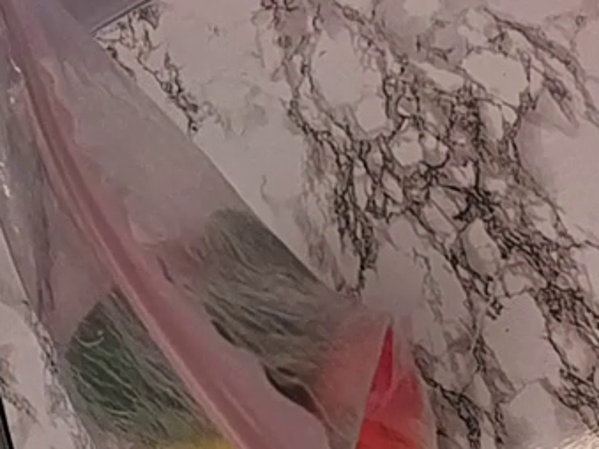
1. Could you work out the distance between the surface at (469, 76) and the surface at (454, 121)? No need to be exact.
The distance from the surface at (469, 76) to the surface at (454, 121) is 4 centimeters.
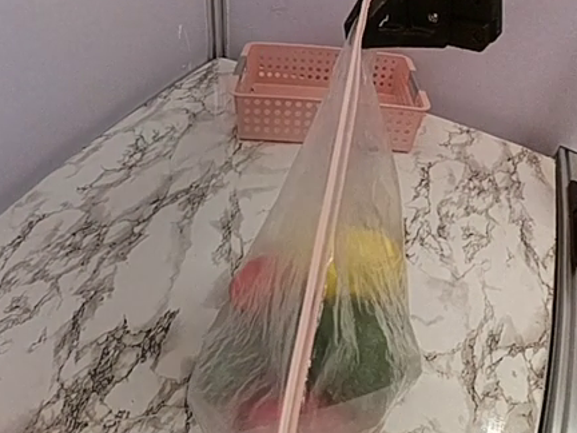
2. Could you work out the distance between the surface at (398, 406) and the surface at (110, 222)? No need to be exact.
The distance from the surface at (398, 406) to the surface at (110, 222) is 40 centimeters.
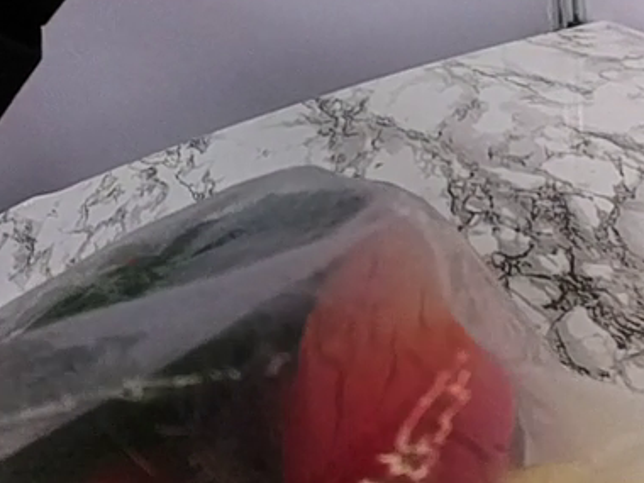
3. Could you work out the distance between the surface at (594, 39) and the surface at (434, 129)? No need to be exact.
The distance from the surface at (594, 39) to the surface at (434, 129) is 25 centimeters.
